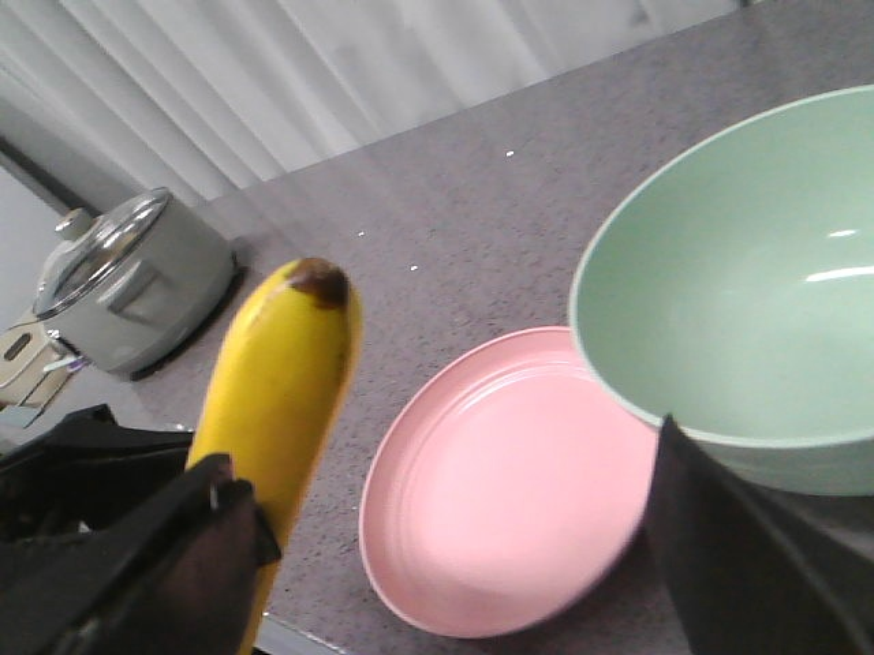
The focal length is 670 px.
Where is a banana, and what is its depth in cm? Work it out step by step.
Location: (283, 369)
Edge pixels: (214, 368), (335, 415)
Size in pixels = √((335 − 214)² + (415 − 368)²) = 130 px
Physical size ≈ 3.4 cm
Distance from the camera = focal length × physical size / size in pixels = 670 × 3.4 / 130 = 17.5 cm
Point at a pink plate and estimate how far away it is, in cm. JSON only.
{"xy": [508, 485], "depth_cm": 40.3}
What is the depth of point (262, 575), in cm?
17.5
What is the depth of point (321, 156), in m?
1.095
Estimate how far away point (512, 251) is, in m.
0.584
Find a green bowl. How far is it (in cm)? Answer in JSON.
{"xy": [724, 292], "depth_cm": 37.2}
